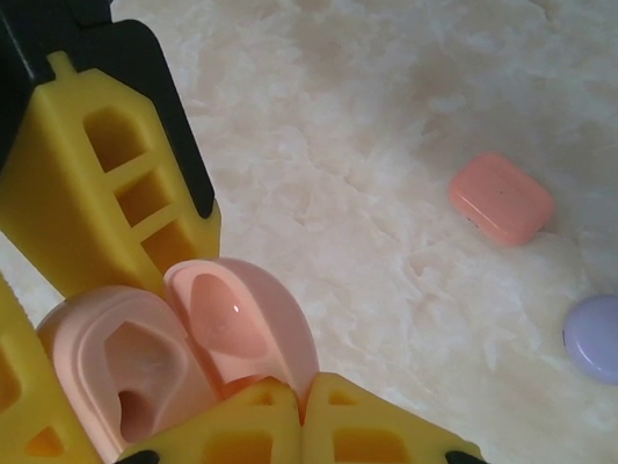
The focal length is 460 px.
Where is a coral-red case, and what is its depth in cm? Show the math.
Position in the image: (500, 198)
Edge pixels: (464, 167), (538, 232)
Size in pixels = sqrt((538 - 464)**2 + (232 - 167)**2) = 98 px
Real size ~ 5.9 cm
Distance = focal length * real size / size in pixels = 460 * 5.9 / 98 = 27.7 cm
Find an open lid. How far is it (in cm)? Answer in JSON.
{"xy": [238, 323], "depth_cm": 8.3}
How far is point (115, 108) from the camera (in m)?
0.079
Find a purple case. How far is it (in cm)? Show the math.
Position in the image: (615, 340)
Edge pixels: (615, 295), (615, 384)
Size in pixels = 384 - 295 = 89 px
Real size ~ 4.8 cm
Distance = focal length * real size / size in pixels = 460 * 4.8 / 89 = 24.8 cm
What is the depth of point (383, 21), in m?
0.362
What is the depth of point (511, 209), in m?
0.276
